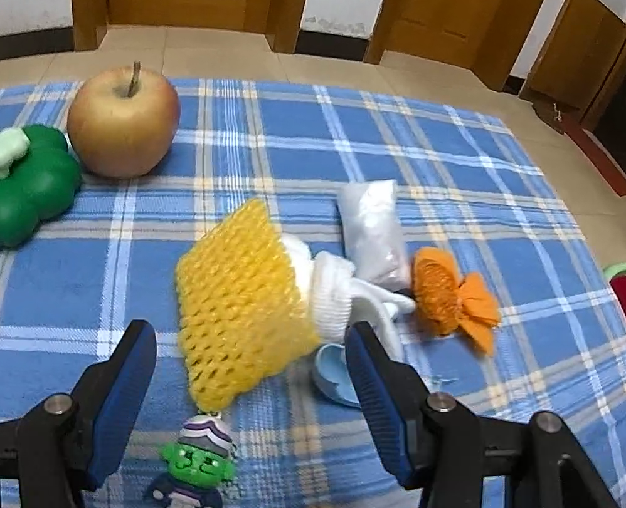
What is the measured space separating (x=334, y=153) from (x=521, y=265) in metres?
0.17

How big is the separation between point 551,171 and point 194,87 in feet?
6.04

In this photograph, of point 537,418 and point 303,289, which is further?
point 303,289

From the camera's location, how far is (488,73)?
2.01m

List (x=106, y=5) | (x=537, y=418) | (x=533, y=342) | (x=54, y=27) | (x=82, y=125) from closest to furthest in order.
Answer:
1. (x=537, y=418)
2. (x=82, y=125)
3. (x=533, y=342)
4. (x=54, y=27)
5. (x=106, y=5)

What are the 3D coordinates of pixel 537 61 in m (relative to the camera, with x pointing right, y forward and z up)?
(1.453, 1.893, 1.141)

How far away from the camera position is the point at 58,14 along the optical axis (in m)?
1.10

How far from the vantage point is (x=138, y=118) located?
0.600 feet

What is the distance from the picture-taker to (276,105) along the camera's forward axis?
0.989 feet

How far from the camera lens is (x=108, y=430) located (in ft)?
0.23

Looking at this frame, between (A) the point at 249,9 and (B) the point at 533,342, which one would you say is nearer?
(B) the point at 533,342

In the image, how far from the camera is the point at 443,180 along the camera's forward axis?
29.6 centimetres

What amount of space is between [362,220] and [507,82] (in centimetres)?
239.5

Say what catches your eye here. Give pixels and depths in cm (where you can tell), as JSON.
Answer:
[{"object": "green toy pepper", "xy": [9, 188], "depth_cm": 15.8}, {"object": "blue plaid tablecloth", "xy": [59, 290], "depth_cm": 16.2}, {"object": "light blue scrap", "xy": [331, 371], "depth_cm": 16.0}, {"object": "yellow foam fruit net", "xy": [241, 310]}, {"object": "apple", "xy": [122, 120], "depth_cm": 17.8}, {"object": "clear plastic bag", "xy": [369, 231]}]

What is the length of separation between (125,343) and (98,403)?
0.03 m

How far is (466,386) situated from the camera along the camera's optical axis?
0.626ft

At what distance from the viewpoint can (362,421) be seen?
0.17m

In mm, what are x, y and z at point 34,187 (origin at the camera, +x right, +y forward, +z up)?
(-150, 167, 35)
